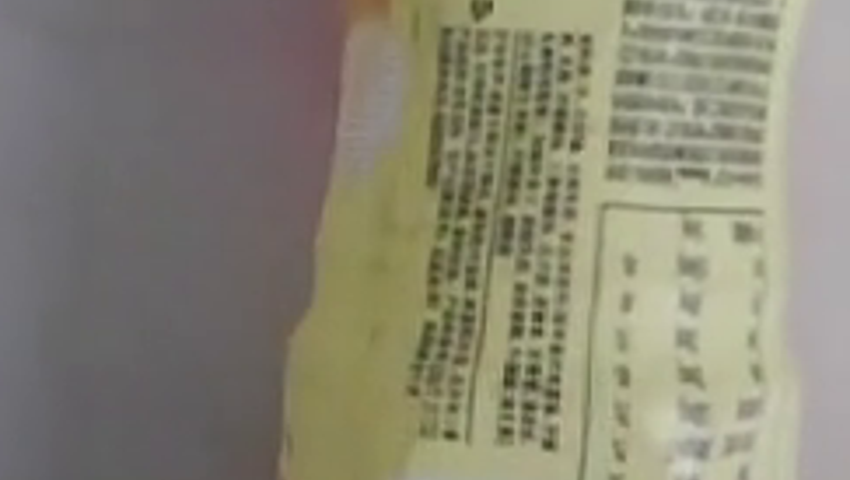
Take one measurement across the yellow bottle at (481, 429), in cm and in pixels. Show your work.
Physical size: about 6.0 cm
Opposite edges: (290, 415), (792, 453)
Size in pixels = sqrt((792 - 290)^2 + (453 - 415)^2) = 503 px
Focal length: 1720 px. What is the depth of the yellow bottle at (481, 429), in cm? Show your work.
Distance from the camera = focal length * physical size / size in pixels = 1720 * 6.0 / 503 = 20.5 cm
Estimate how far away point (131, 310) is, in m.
0.252
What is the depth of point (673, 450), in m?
0.192
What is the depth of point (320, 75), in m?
0.250
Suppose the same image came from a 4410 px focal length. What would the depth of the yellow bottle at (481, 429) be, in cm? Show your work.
Distance from the camera = focal length * physical size / size in pixels = 4410 * 6.0 / 503 = 52.6 cm
